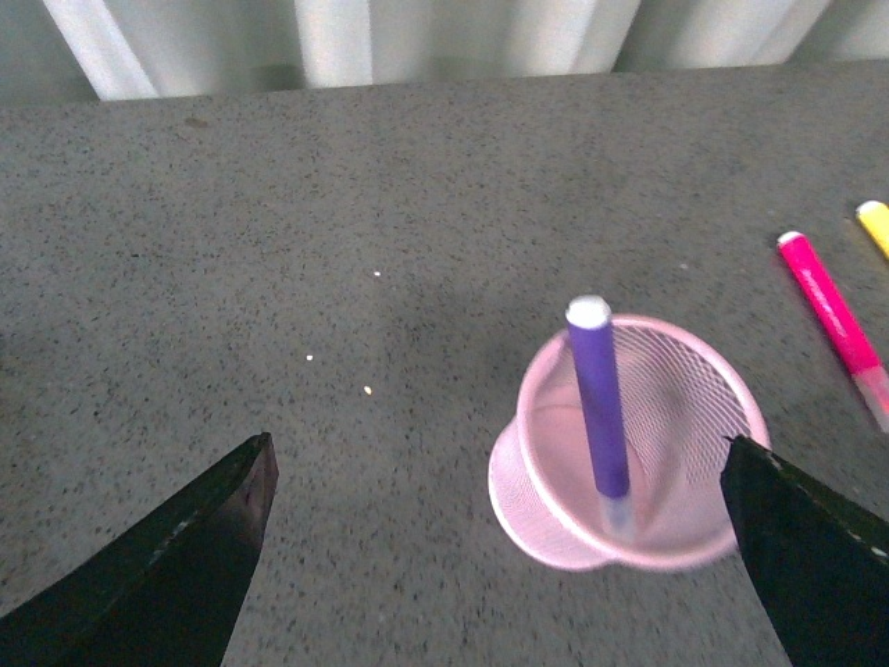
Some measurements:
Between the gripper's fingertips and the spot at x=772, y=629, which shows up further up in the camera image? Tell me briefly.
In the camera image, the gripper's fingertips appear further up.
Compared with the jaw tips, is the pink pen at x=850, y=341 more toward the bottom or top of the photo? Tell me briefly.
The pink pen at x=850, y=341 is closer to the top edge than the jaw tips.
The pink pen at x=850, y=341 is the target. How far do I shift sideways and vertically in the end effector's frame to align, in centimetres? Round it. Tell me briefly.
Go 23cm to the right and 9cm down.
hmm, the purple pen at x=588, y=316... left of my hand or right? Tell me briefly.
Right, as far as I can tell.
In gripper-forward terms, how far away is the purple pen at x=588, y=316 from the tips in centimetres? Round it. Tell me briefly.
The purple pen at x=588, y=316 is 9cm ahead.
